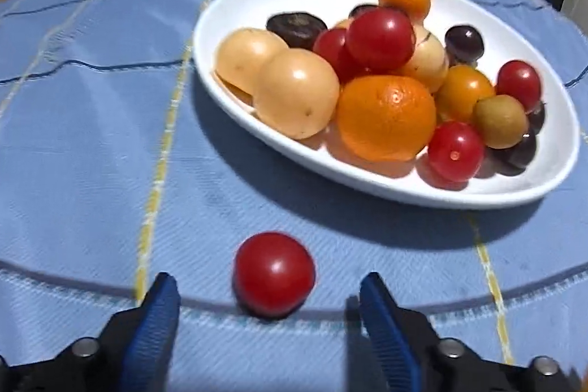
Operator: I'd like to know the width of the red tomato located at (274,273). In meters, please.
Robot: around 0.030 m
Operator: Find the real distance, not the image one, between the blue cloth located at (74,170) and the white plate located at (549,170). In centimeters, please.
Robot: around 25.5 cm
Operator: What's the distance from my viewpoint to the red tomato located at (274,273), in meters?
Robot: around 0.115 m
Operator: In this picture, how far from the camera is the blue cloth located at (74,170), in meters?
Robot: around 0.172 m
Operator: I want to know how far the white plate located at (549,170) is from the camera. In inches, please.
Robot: around 5.3 in
